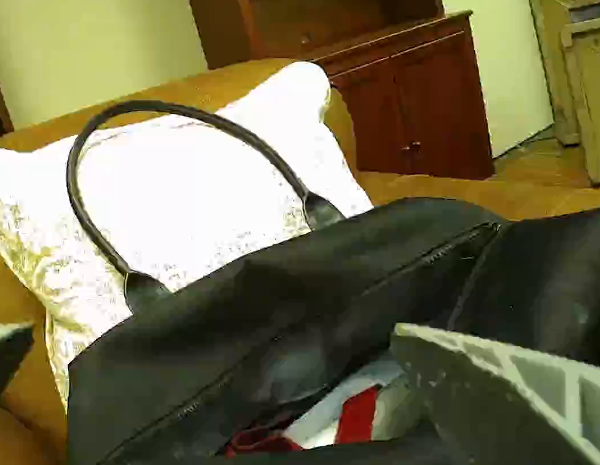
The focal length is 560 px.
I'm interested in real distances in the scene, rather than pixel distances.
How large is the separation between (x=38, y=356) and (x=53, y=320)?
0.120 metres

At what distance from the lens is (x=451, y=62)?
82.24 inches

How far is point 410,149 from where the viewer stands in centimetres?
202.2

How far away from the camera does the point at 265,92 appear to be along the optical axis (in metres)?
0.630

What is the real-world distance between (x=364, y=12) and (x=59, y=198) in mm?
2021

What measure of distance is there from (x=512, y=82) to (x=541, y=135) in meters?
0.418

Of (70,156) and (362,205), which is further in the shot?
(362,205)

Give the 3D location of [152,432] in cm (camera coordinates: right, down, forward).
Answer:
(-9.1, 12.9, 34.8)

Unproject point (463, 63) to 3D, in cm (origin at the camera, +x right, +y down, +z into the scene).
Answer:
(63.7, -63.8, 213.5)

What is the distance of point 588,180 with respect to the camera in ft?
2.995

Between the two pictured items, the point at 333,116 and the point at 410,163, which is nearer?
the point at 333,116

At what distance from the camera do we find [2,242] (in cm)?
51.3

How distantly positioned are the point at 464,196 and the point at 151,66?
1.299m

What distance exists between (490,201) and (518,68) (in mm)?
2591

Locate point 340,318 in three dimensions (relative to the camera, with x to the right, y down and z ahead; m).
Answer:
(0.032, 0.065, 0.425)

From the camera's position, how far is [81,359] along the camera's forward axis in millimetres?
394

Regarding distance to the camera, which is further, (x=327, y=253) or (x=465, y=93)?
(x=465, y=93)

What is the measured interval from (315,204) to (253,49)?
50.17 inches

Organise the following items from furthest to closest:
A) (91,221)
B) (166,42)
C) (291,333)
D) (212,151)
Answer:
(166,42) → (212,151) → (91,221) → (291,333)

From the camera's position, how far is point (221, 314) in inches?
16.37

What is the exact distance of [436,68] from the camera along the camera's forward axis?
2.048 meters

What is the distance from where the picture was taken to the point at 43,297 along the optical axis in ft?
1.649

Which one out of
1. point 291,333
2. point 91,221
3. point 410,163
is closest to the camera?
point 291,333
